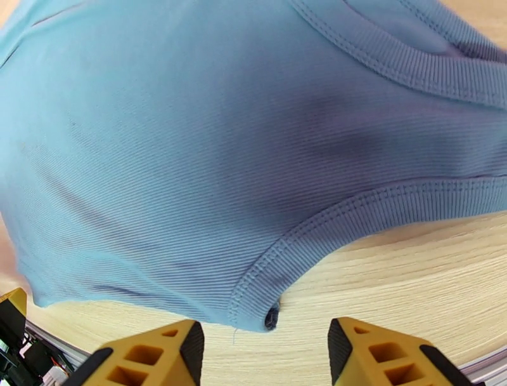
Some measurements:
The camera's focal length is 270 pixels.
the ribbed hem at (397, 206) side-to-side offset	2.3 inches right
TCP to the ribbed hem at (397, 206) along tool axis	1.5 inches
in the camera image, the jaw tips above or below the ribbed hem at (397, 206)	below
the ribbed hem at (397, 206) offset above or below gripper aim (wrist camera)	1.3 inches up
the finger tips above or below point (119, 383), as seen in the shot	above
